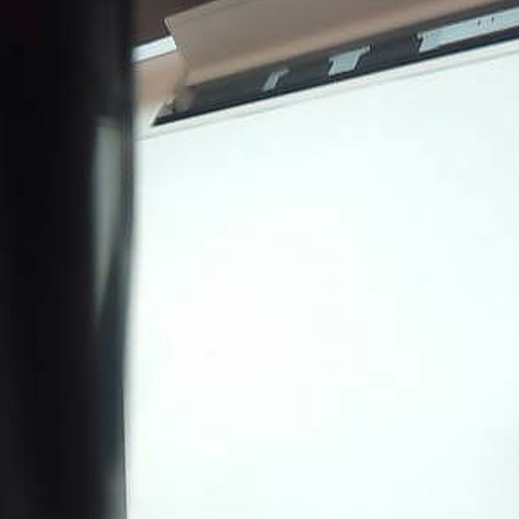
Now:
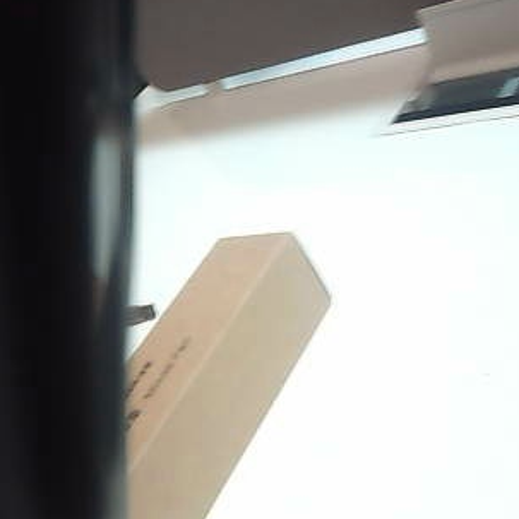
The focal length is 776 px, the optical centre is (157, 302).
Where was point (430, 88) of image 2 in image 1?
[188, 90]
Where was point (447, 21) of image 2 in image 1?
[194, 27]
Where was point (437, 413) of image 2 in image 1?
[171, 397]
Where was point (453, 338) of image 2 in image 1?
[188, 325]
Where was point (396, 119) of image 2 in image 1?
[156, 121]
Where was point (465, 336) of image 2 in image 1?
[198, 322]
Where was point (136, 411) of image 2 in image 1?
out of view
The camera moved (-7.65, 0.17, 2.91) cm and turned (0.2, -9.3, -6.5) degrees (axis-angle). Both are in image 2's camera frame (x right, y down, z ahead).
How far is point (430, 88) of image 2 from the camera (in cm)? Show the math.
Same point in image 1: (188, 90)
Lens distortion: small
With the camera's turn undone = (188, 90) rotated by (-0.2, 9.3, 6.5) degrees = (340, 100)
Shift in x = 340 - 430 = -90 px
Pixels from centre = 340 - 157 = 183 px
Depth = (focal length * move right - pixels from centre * move ahead) / shift = (776 * (-7.65) - 183 * 2.91) / (-90) = (-5936.4 - 532.53) / (-90) = -6468.93 / (-90) = 71.9 cm
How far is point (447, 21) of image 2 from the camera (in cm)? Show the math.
Same point in image 1: (194, 27)
Lens distortion: small
With the camera's turn undone = (194, 27) rotated by (-0.2, 9.3, 6.5) degrees = (354, 37)
Shift in x = 354 - 447 = -93 px
Pixels from centre = 354 - 157 = 197 px
Depth = (focal length * move right - pixels from centre * move ahead) / shift = (776 * (-7.65) - 197 * 2.91) / (-93) = (-5936.4 - 573.27) / (-93) = -6509.67 / (-93) = 70.0 cm
